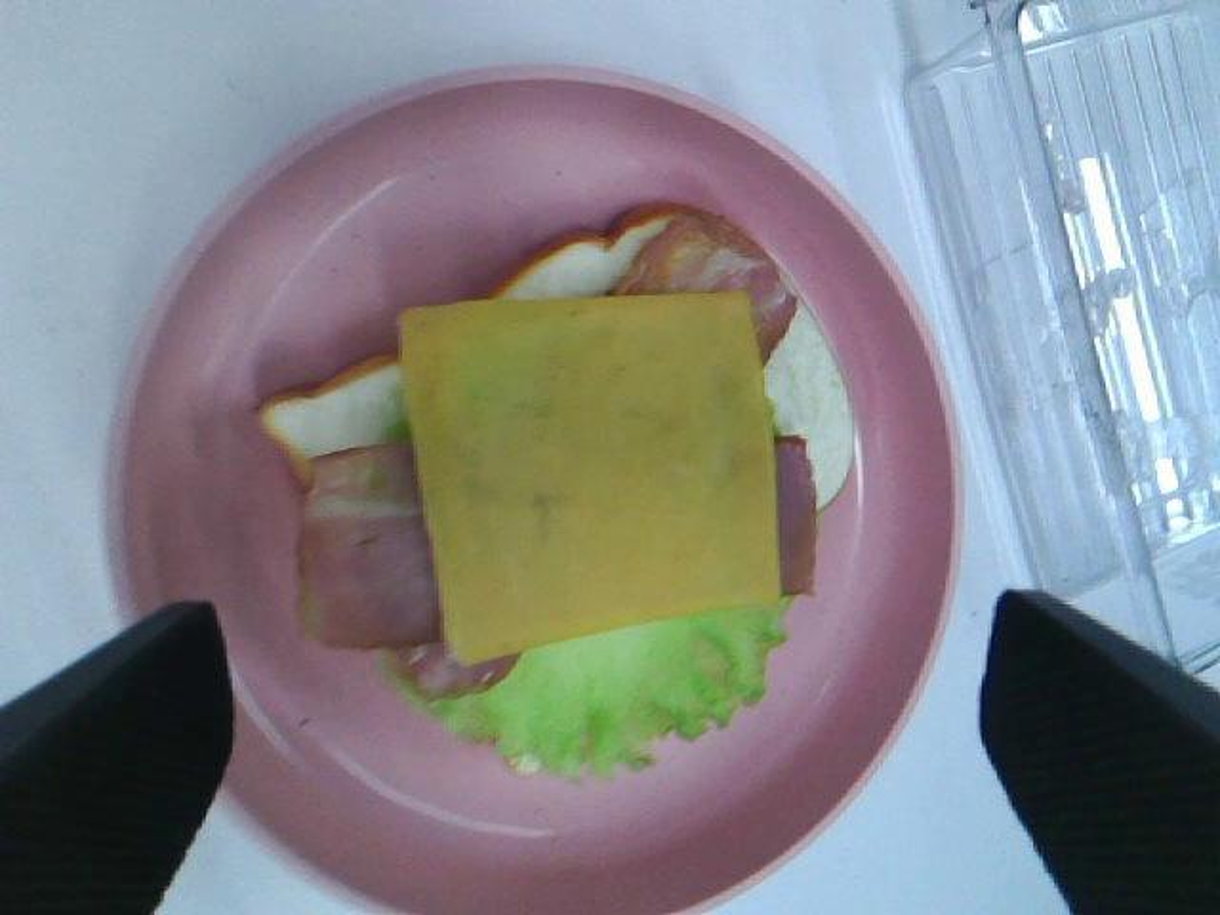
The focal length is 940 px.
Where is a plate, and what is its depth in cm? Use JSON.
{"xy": [422, 195], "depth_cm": 22.5}
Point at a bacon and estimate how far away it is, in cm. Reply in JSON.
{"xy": [700, 252], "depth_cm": 23.0}
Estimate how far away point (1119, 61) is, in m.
0.303
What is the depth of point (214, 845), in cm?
23.0
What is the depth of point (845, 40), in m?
0.270
